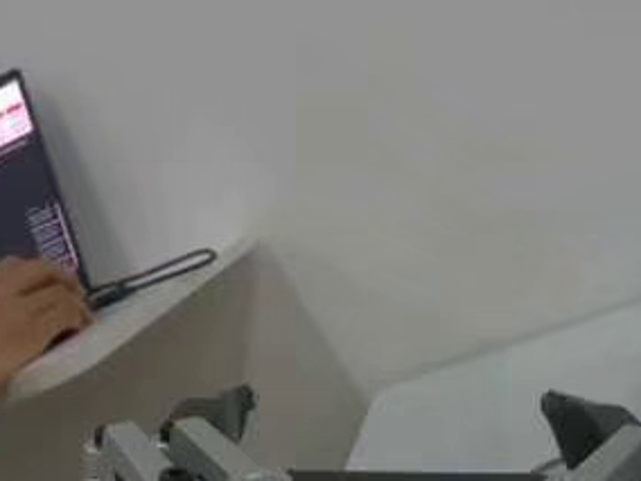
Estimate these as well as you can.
What's the depth of point (587, 290) in this frame in cm? 71.2 cm
Report the depth value at point (25, 129). I need it in cm. 84.9 cm
What depth would a depth sensor at the camera report for point (168, 172) in cm? 81.8 cm
Depth comparison between point (407, 452) and point (479, 127): which is farther? point (479, 127)
distance from point (479, 127) to point (407, 452) in cm? 31.3 cm
Can you tell how far point (567, 360) is from the camera in cm? 64.6 cm
What's the distance between point (118, 224) and point (168, 172) in cm? 8.7 cm
Find the depth of point (118, 224). I need it in cm. 84.6 cm
